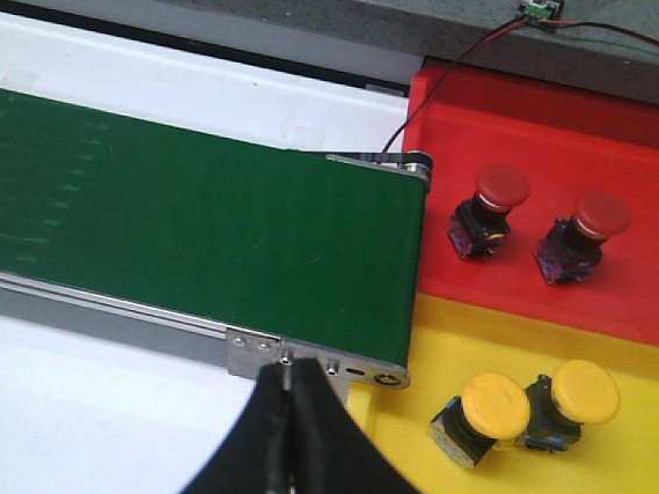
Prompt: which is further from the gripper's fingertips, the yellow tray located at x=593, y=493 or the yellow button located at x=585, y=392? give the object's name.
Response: The yellow tray.

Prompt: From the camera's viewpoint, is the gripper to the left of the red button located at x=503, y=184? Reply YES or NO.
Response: YES.

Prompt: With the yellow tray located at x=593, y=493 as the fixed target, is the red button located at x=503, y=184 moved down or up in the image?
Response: Down.

